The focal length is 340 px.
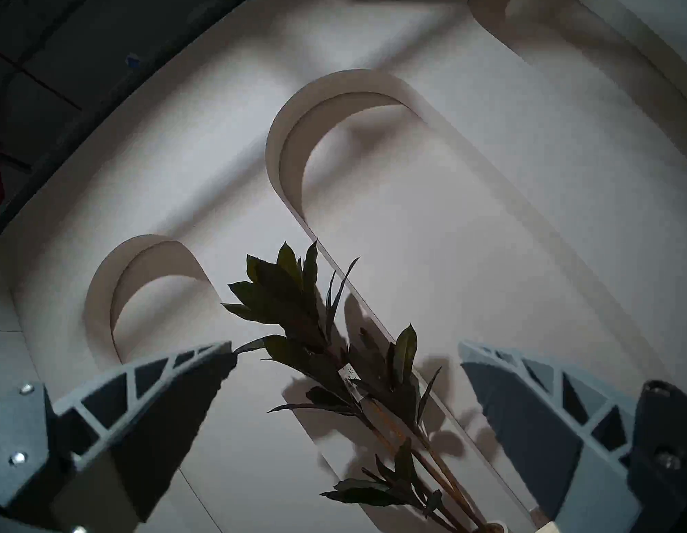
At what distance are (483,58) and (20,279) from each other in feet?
9.493

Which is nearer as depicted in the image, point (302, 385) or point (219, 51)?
point (302, 385)

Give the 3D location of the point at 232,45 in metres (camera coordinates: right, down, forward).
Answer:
(-0.621, -1.221, 1.690)

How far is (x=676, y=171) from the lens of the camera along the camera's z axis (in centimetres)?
133.1

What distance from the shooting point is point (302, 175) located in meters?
1.707

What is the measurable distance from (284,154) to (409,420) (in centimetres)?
139.7

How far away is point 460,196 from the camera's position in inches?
60.18

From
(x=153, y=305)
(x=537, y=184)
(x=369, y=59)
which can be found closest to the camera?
(x=537, y=184)

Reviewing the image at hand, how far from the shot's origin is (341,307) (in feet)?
4.497

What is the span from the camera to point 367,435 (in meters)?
1.287

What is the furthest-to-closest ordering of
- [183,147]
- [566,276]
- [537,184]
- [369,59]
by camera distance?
[183,147] → [369,59] → [566,276] → [537,184]

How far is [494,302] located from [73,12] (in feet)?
12.259

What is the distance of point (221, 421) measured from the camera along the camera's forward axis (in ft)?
5.238

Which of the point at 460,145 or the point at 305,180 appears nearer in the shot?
the point at 460,145

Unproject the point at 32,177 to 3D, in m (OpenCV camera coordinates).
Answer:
(-1.934, -0.537, 1.746)

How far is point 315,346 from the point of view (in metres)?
1.174

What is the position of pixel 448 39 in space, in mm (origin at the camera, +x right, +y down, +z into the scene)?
(503, -1084, 1451)

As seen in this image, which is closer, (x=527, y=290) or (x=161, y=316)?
(x=527, y=290)

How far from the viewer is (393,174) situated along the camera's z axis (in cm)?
160.9

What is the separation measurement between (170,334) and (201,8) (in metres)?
1.846

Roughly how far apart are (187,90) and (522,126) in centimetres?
170.9

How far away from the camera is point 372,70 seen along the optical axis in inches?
59.25

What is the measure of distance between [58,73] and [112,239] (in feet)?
6.976
